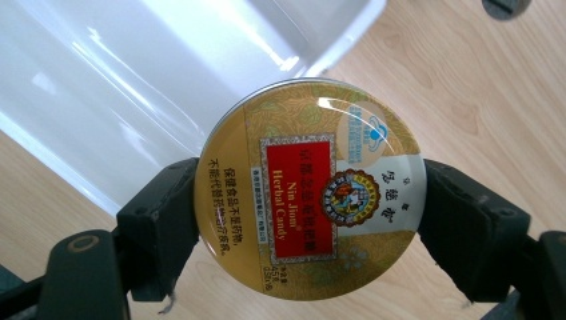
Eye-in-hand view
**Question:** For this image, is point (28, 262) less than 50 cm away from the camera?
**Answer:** yes

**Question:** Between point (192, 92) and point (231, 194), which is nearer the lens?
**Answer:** point (231, 194)

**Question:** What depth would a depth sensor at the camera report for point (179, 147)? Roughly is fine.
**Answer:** 26 cm

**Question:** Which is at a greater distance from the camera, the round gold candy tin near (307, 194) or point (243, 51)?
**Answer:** point (243, 51)

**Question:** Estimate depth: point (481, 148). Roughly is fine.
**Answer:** 29 cm

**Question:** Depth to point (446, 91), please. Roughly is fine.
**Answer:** 27 cm

